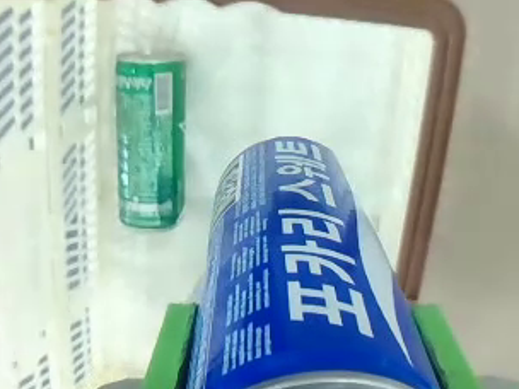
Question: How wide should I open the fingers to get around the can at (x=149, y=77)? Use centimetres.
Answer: 4.7 centimetres

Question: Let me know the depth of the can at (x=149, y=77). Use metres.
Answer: 0.419 metres

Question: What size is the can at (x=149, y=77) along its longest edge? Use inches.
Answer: 5.0 inches

